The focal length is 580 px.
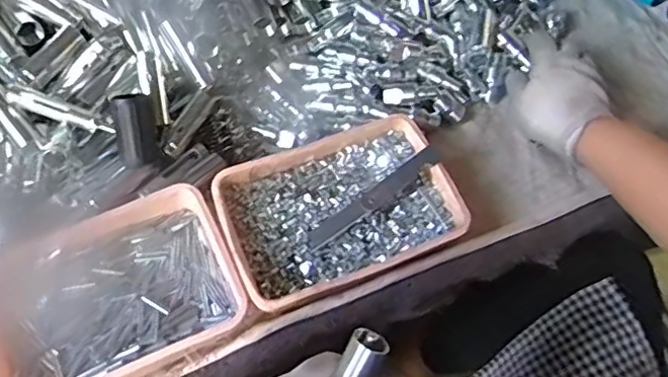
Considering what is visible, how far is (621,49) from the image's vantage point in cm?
66.5

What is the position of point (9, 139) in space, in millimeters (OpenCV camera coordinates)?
(-287, -43, 513)

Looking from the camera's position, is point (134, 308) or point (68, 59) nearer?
point (134, 308)

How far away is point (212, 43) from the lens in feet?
1.829

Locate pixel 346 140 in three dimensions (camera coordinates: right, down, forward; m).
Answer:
(0.012, -0.046, 0.556)

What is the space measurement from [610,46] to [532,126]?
0.196m

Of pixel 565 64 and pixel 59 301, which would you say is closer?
pixel 59 301

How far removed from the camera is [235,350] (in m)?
0.472

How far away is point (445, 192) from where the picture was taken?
523mm

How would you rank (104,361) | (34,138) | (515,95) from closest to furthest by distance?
(104,361) < (34,138) < (515,95)

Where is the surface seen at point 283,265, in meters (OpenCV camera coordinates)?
(-0.043, 0.066, 0.501)

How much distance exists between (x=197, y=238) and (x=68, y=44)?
21.9 centimetres

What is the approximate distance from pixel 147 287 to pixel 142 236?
0.046 meters

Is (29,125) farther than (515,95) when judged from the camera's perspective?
No

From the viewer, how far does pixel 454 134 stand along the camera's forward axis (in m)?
0.589

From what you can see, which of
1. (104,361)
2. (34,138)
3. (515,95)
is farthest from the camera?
(515,95)

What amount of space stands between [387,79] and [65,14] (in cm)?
31.3

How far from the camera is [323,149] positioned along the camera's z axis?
21.64 inches

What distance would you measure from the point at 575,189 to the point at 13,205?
1.703 ft

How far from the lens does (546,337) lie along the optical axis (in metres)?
0.629

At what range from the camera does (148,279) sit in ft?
1.635

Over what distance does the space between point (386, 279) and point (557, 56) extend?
273 mm

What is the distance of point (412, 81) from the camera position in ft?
1.923
